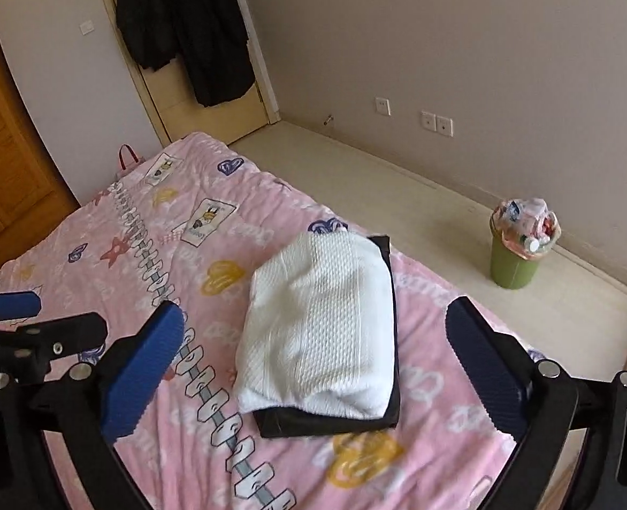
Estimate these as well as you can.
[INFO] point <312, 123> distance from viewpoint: 7.7 ft.
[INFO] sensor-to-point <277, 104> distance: 8.6 ft.
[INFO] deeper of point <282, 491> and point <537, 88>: Point <537, 88>.
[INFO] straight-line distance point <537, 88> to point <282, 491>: 4.4 ft.
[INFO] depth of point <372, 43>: 4.5 ft.
